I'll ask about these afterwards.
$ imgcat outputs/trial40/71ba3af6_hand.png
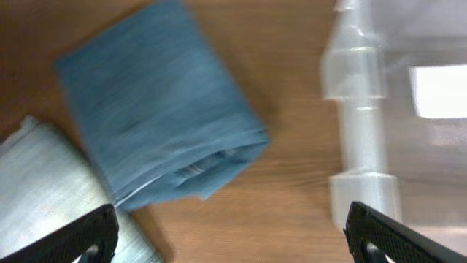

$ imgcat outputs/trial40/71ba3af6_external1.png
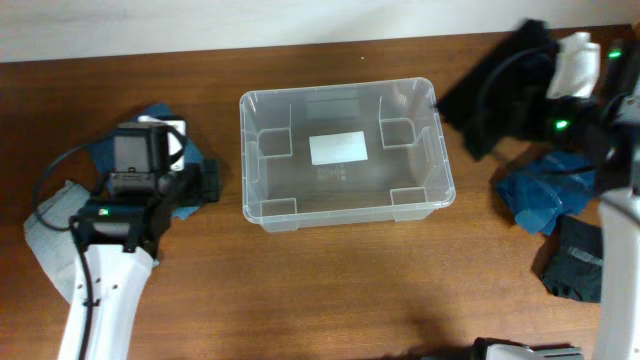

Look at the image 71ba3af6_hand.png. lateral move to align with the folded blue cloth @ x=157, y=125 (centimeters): left: 9
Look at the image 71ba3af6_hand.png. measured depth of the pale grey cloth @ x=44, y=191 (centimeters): 28
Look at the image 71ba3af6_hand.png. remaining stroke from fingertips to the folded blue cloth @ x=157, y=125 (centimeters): 18
